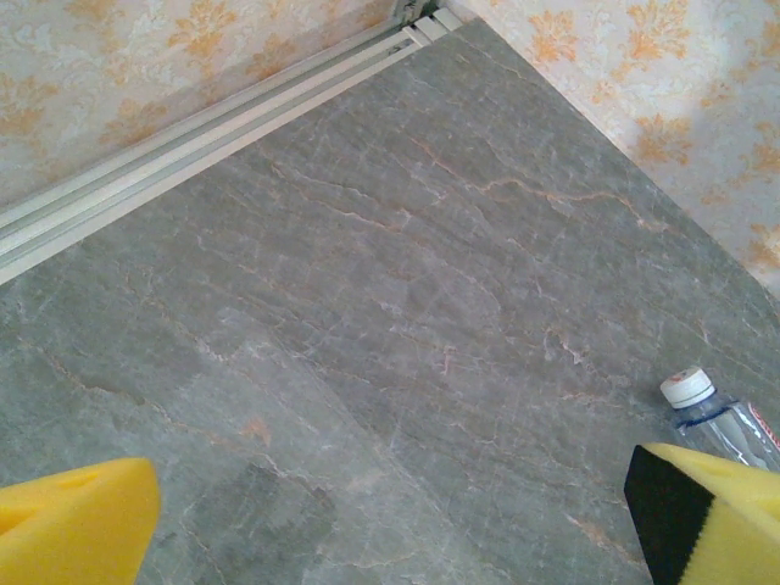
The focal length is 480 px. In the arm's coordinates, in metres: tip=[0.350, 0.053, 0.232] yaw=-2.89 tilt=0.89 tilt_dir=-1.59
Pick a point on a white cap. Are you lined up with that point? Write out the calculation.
White cap: pixel (689, 386)
Going straight down, the gripper lands at: (284, 487)
Offset right in the picture ~ 0.279 m
Offset up in the picture ~ 0.065 m
Picture right, in the arm's axes = (cos(yaw), sin(yaw)) = (cos(-2.89), sin(-2.89)) = (-0.969, -0.249)
Picture up, in the arm's axes = (-sin(yaw), cos(yaw)) = (0.249, -0.969)
Move = offset right * picture right + offset up * picture up = 0.279 * (-0.969, -0.249) + 0.065 * (0.249, -0.969) = (-0.254, -0.132) m
New position = tip + move = (0.350, 0.053) + (-0.254, -0.132) = (0.096, -0.079) m
Distance to move = sqrt((-0.254)**2 + (-0.132)**2) = 0.286 m
Lined up (within 0.02 m)? 0.286 >= 0.02, so no
